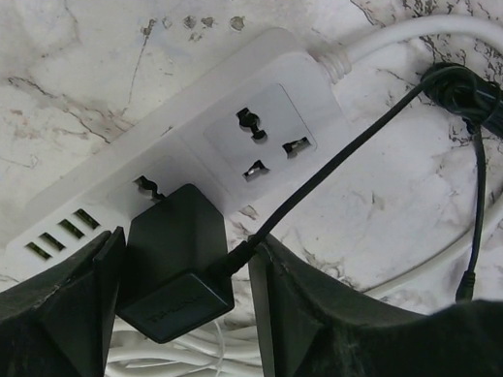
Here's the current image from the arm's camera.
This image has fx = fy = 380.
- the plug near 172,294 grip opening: 3.7 centimetres.
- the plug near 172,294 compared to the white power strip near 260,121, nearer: The plug.
